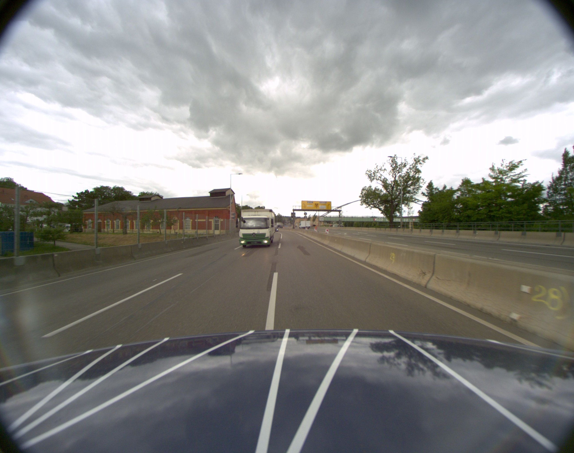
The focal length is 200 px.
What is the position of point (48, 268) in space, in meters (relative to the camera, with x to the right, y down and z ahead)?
(-8.01, 1.32, 6.75)

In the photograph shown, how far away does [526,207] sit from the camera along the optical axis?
17.6m

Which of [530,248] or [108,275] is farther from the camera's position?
[530,248]

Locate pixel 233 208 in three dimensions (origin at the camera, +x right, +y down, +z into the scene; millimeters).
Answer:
(-11075, -4082, 40944)

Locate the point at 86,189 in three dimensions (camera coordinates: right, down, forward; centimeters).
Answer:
(-6194, -1195, 6189)

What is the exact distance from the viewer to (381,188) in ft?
144

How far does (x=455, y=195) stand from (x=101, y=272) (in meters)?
33.4

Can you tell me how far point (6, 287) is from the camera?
5.62 meters

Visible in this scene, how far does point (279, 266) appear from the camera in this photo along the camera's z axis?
8.58 metres

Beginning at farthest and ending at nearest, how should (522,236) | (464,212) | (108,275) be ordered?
(464,212)
(522,236)
(108,275)

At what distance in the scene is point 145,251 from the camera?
1145cm

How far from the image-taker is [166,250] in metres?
13.4

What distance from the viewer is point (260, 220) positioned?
54.4 ft

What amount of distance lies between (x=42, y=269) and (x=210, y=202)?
35.2m

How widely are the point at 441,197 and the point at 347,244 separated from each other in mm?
22262

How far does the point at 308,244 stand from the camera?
1798 centimetres

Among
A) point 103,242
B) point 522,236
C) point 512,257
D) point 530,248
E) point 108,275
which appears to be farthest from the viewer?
point 103,242

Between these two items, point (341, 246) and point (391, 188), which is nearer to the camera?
point (341, 246)

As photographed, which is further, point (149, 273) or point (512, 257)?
point (512, 257)

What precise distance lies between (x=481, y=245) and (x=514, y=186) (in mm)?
10112

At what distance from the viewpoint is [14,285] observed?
5.80 meters

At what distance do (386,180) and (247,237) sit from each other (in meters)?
37.9

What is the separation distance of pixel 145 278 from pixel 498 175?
102 feet
